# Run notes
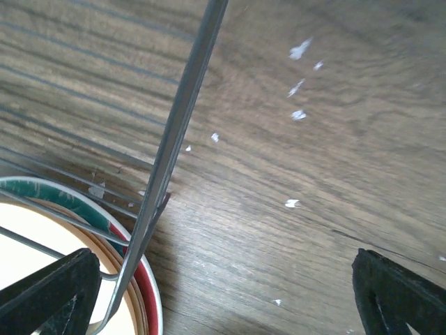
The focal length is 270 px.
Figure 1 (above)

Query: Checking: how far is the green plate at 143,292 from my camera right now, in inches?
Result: 8
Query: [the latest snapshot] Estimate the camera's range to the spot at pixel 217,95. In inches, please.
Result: 8
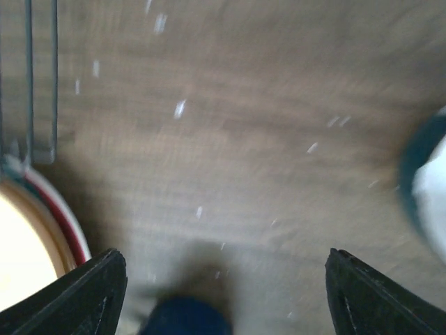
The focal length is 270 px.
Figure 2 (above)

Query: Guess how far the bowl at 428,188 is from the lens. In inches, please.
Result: 8
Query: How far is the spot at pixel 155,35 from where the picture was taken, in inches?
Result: 8
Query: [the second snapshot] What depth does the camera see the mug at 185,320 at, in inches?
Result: 9
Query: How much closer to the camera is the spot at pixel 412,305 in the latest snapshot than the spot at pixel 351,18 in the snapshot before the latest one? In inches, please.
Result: 5
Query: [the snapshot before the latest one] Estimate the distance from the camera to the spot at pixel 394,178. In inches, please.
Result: 8
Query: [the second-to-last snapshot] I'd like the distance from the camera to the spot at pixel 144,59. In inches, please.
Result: 8
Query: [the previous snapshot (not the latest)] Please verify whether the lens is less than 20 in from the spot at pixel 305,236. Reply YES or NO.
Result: YES
